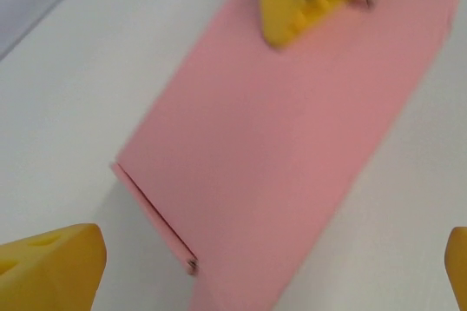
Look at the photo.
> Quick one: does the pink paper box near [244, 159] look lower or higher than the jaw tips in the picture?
higher
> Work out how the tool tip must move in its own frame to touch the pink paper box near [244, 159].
18 millimetres left, 22 millimetres down, 74 millimetres forward
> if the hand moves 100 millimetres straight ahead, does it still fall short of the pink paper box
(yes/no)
no
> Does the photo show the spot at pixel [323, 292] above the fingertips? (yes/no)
no
